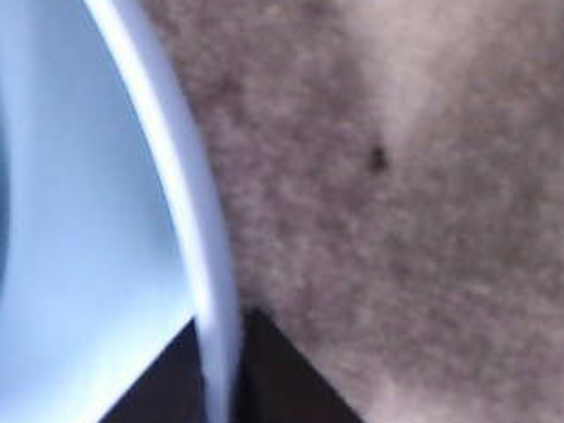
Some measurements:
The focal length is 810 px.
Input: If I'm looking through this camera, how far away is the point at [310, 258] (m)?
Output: 0.122 meters.
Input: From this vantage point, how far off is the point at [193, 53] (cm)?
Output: 12.3 centimeters.
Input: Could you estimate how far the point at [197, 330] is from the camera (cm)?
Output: 11.4 centimeters.
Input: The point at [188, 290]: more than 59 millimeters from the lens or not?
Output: Yes.
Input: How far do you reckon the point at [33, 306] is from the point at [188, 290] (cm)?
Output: 3.8 centimeters.
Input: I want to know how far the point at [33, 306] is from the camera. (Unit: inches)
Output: 5.8 inches.
